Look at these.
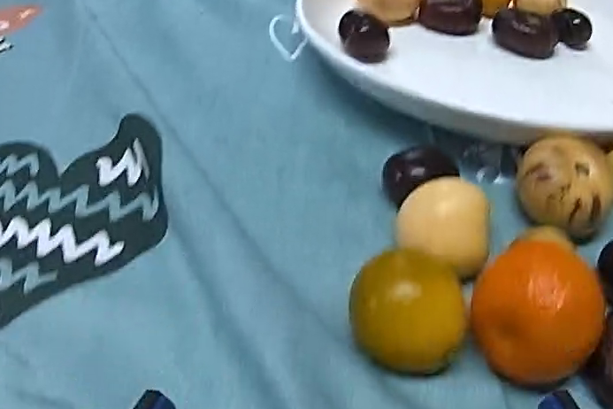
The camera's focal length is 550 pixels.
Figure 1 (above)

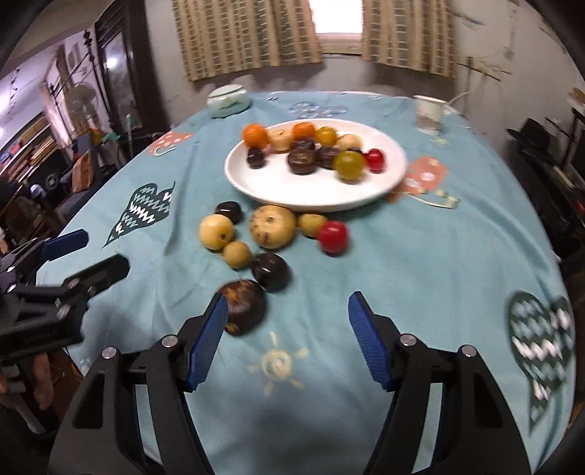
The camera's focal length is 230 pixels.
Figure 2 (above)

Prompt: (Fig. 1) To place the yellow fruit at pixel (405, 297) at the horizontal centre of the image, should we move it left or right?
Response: Left

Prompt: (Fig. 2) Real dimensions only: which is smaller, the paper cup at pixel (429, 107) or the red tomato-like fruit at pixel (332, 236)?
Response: The red tomato-like fruit

